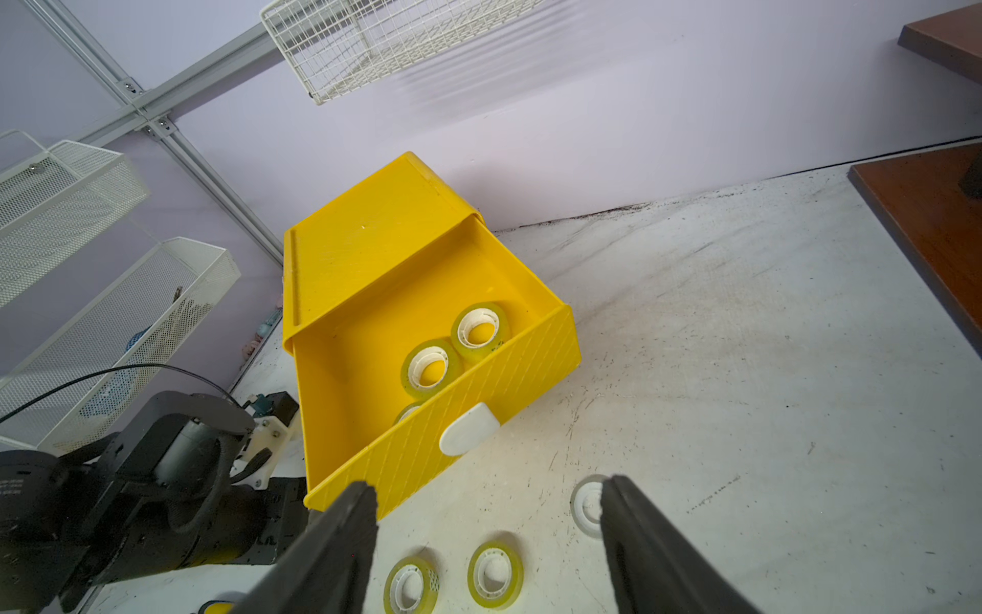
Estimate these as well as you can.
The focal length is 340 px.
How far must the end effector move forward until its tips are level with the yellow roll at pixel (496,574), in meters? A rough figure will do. 0.11 m more.
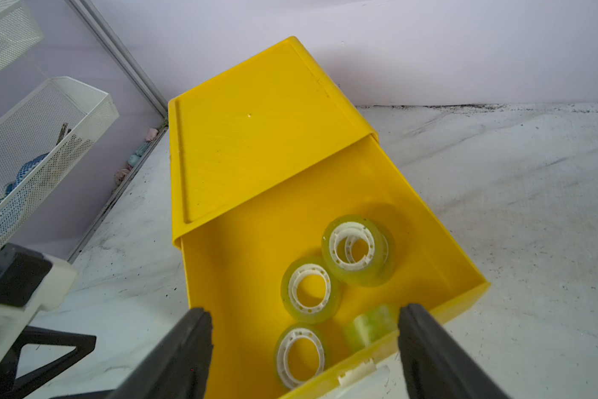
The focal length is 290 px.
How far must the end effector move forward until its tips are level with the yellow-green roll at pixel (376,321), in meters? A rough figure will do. 0.06 m more.
